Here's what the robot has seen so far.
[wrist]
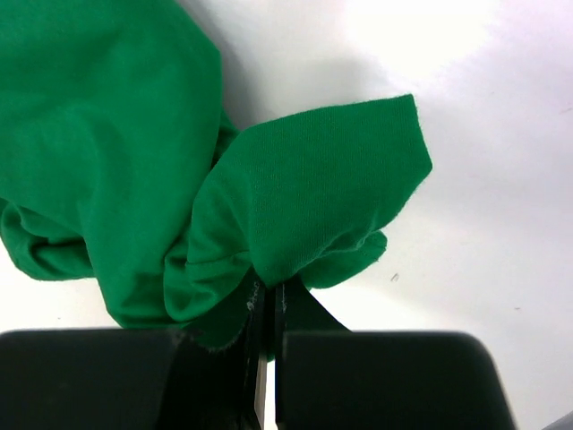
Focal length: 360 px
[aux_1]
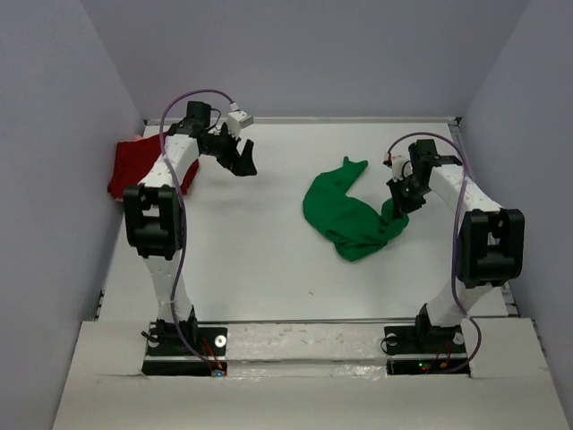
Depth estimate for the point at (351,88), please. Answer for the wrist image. 6 in
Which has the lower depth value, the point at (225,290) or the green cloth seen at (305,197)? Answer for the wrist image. the green cloth seen at (305,197)
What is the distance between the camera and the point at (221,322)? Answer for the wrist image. 3 in
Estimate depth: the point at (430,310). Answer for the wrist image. 9 in
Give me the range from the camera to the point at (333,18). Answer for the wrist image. 6 in
